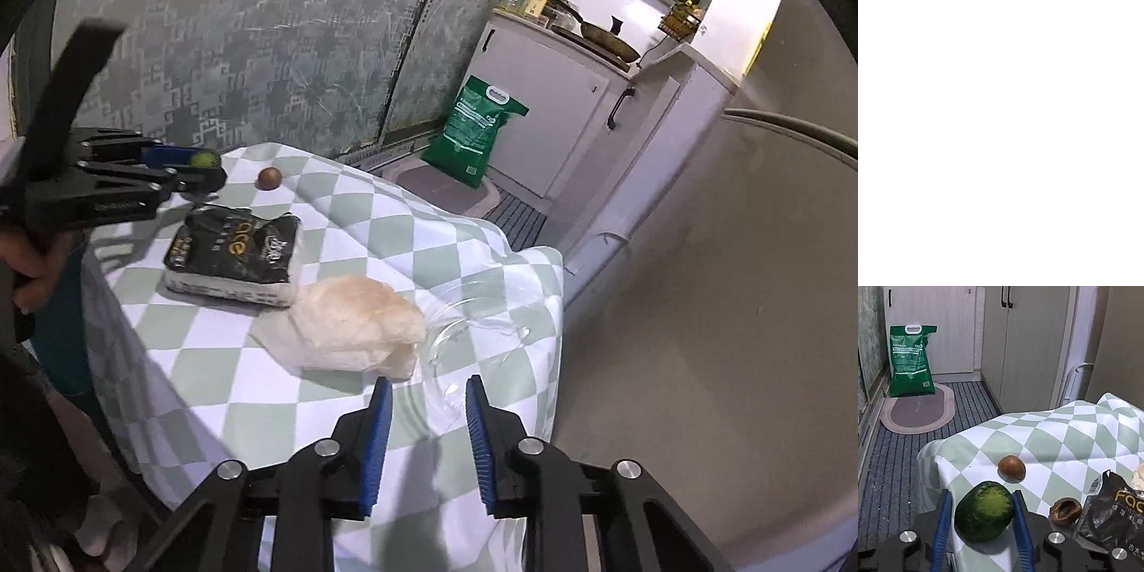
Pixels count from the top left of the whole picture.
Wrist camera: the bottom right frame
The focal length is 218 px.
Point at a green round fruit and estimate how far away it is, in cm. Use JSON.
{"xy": [984, 517], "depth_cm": 10.1}
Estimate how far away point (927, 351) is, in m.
1.216
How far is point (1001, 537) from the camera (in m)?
0.113
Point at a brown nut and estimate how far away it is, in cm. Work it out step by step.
Location: (1011, 467)
Opposite edges: (1000, 460), (1025, 473)
Span in pixels = sqrt((1025 - 1000)^2 + (473 - 460)^2) = 28 px
Real span ≈ 2.1 cm
Distance from the camera = focal length * real span / span in pixels = 218 * 2.1 / 28 = 16.4 cm
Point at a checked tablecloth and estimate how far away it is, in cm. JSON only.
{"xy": [1057, 432], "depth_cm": 19.1}
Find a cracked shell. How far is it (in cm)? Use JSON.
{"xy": [1064, 511], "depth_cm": 13.0}
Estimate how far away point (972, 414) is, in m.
1.085
